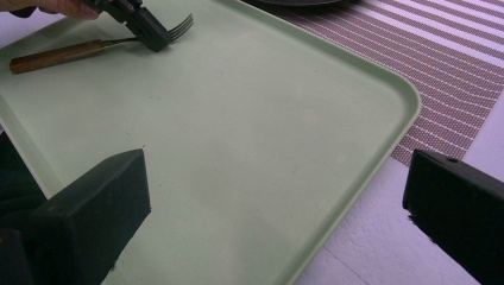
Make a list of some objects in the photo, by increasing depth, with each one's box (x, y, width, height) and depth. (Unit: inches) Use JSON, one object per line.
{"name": "light green tray", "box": [0, 0, 421, 285], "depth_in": 8.5}
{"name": "striped woven placemat", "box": [247, 0, 257, 165], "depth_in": 10.1}

